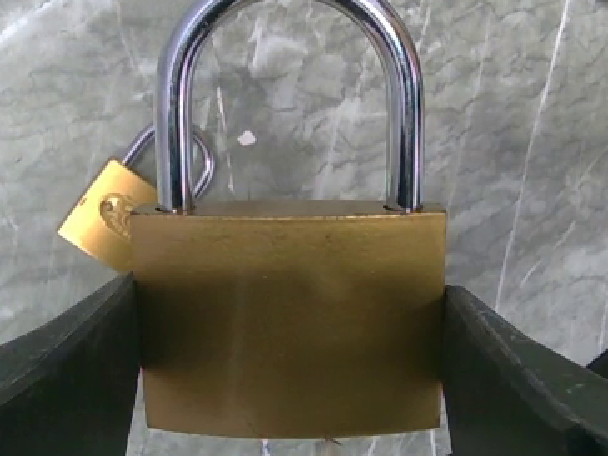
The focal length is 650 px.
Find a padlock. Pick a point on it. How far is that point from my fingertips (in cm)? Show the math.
Where the fingertips would meet: at (298, 296), depth: about 14.9 cm
Padlock: at (290, 315), depth: about 13.6 cm
Ahead = object depth - fingertip depth = 13.6 - 14.9 = -1.3 cm
Right of the fingertips: about -0.1 cm
Down from the fingertips: about 0.2 cm
Distance = sqrt(ahead^2 + right^2 + down^2) = sqrt((-1.3)^2 + (-0.1)^2 + 0.2^2) = 1.3 cm
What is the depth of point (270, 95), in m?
0.252
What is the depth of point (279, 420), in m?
0.140
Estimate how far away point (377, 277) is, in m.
0.135
